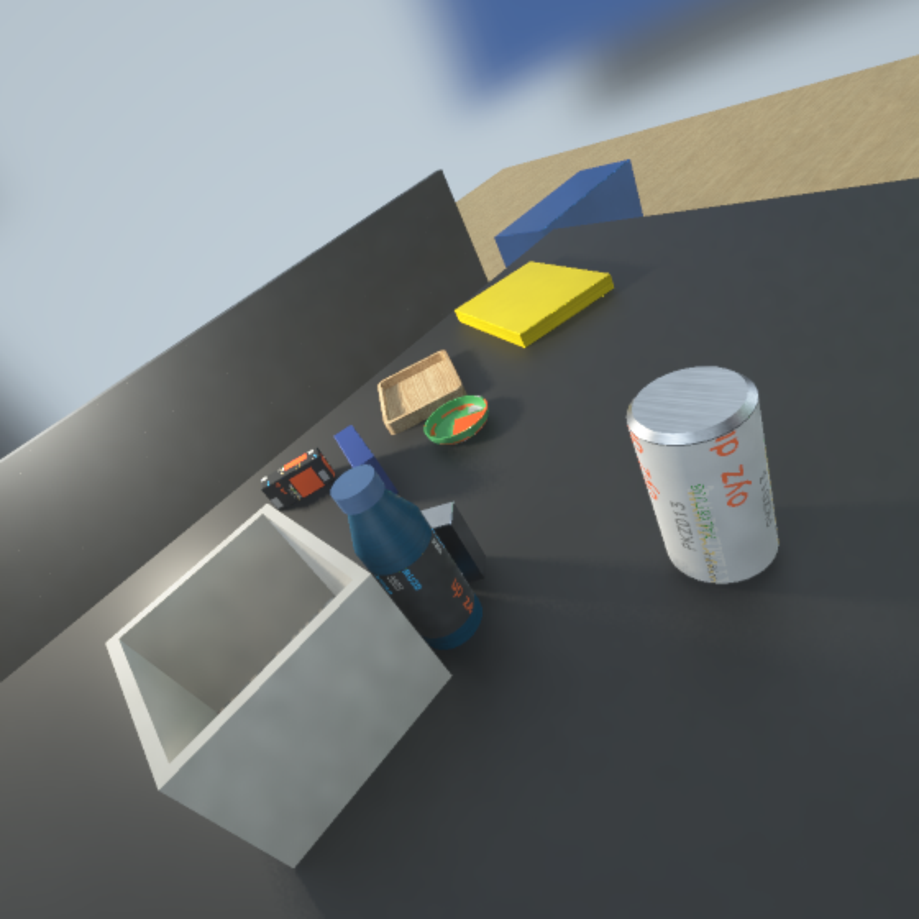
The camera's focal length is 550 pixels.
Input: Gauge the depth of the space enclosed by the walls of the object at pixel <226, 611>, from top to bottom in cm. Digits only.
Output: 10.3
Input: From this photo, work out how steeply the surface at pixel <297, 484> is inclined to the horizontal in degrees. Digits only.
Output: 90
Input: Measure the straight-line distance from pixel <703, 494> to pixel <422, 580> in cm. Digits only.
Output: 17.4
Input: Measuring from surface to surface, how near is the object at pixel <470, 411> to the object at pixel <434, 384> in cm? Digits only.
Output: 1.8
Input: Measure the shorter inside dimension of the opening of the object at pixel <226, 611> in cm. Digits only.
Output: 12.2
